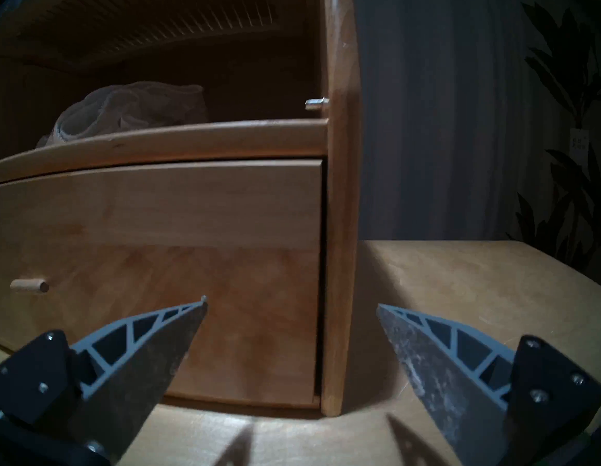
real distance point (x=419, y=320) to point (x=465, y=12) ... 1307 millimetres.
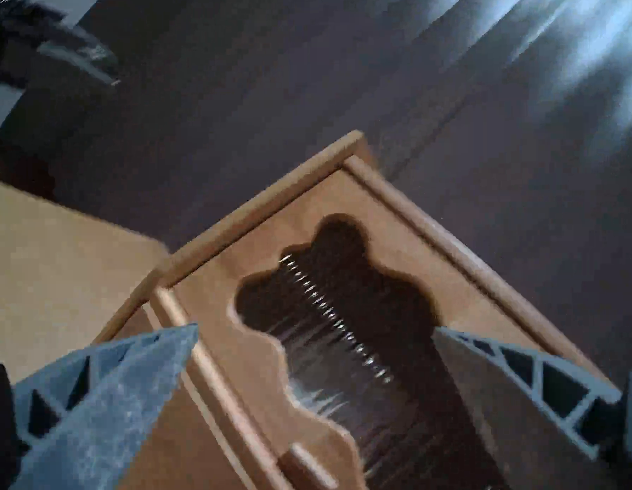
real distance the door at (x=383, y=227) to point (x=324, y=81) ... 1266 millimetres.
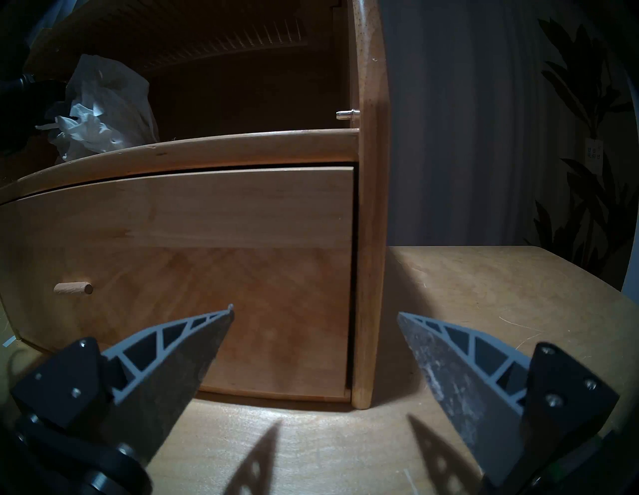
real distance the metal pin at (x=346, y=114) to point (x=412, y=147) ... 875 millimetres.
